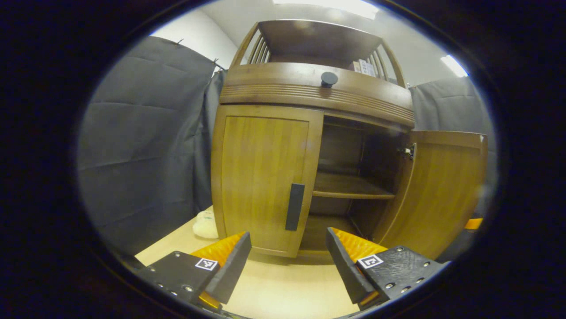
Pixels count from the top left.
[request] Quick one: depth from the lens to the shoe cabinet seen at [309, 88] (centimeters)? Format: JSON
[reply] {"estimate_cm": 30.8}
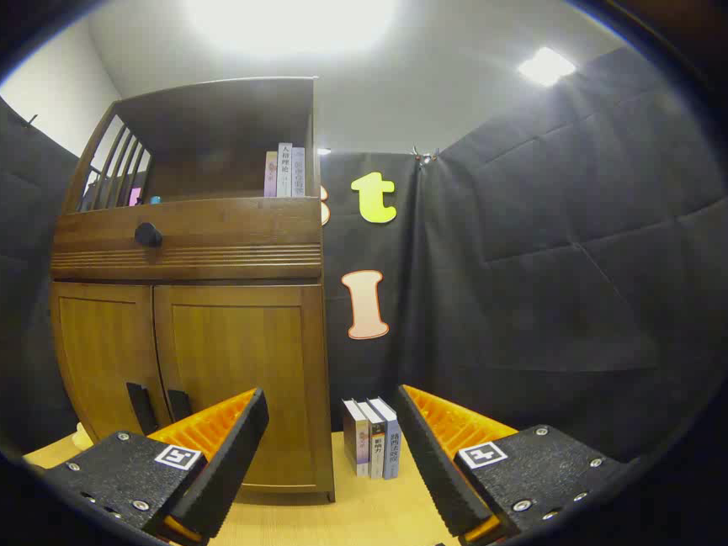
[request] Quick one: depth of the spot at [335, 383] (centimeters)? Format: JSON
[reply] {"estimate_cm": 99.2}
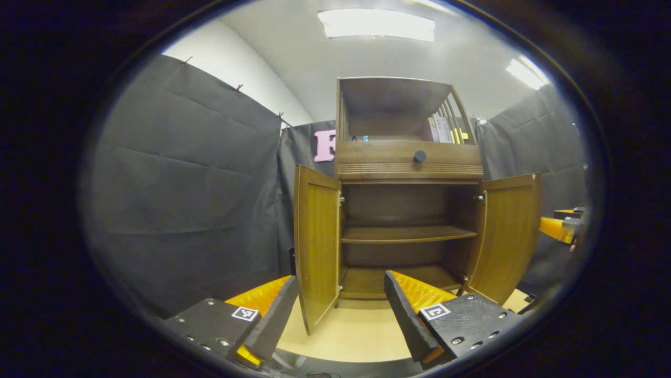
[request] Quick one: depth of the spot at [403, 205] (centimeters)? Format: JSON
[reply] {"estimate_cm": 28.9}
